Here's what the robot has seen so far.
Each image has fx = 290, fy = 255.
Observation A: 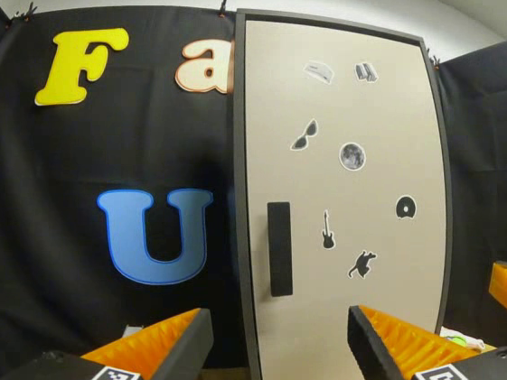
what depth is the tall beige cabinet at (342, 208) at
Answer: 40.5 cm
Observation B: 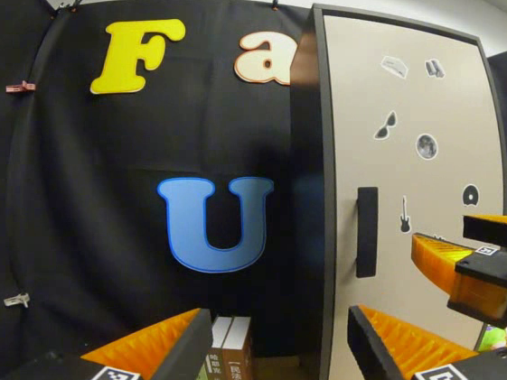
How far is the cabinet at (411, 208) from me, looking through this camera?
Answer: 39.9 cm
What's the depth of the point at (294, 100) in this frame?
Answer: 66.8 cm
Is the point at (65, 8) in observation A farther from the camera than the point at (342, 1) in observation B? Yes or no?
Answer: No
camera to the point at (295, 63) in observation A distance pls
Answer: 41.0 cm
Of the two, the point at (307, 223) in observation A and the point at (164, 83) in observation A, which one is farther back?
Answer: The point at (164, 83) in observation A
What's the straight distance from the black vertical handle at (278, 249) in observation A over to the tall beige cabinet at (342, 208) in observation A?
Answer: 11.9 cm
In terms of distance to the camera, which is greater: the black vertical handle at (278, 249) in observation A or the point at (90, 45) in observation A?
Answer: The point at (90, 45) in observation A
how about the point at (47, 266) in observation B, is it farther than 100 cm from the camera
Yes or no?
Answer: No
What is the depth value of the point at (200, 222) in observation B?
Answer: 80.7 cm
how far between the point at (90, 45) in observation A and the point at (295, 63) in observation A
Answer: 73.2 cm
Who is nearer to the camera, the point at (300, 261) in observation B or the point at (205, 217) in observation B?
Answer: The point at (300, 261) in observation B
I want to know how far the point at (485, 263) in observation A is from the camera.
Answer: 87.3 cm
